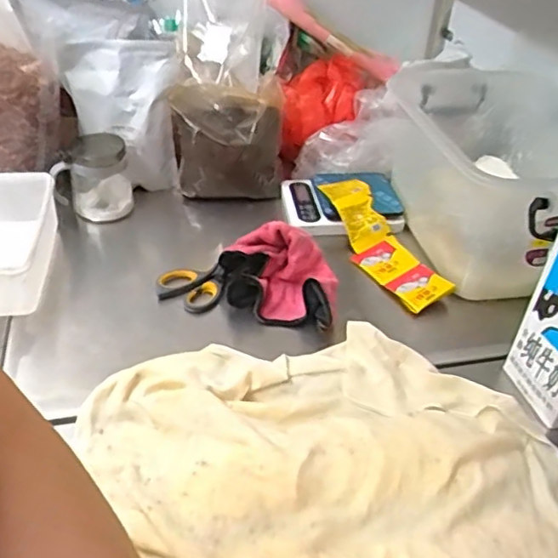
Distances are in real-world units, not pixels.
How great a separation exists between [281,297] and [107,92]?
0.410 metres

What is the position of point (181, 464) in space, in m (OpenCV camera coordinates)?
(-0.092, 0.176, 0.561)

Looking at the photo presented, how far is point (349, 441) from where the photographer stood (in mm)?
557

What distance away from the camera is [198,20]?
103.8 cm

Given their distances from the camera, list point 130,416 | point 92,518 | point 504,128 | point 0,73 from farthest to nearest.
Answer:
point 504,128 → point 0,73 → point 130,416 → point 92,518

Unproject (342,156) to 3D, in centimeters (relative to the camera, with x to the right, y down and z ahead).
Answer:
(9.8, -18.9, 91.2)

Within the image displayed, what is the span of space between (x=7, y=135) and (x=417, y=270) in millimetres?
597

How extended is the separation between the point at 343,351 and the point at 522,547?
0.862 ft

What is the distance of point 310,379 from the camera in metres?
0.652

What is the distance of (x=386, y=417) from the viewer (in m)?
0.613

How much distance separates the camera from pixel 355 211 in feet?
2.805

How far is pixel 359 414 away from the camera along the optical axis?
60.8cm

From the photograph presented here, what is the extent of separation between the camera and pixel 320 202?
889mm

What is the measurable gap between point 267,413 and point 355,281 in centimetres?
25.7

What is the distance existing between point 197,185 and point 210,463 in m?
0.500

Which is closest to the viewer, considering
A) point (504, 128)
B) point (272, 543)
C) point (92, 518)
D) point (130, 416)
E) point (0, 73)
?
point (92, 518)

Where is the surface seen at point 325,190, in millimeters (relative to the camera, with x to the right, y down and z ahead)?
(72, -136, 917)

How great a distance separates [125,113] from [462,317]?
56.6 cm

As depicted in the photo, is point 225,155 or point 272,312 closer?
point 272,312

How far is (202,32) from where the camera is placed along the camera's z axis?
1.045 metres

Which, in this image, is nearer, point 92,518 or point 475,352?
point 92,518

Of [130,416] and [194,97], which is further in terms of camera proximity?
[194,97]

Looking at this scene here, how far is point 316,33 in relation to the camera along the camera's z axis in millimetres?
978
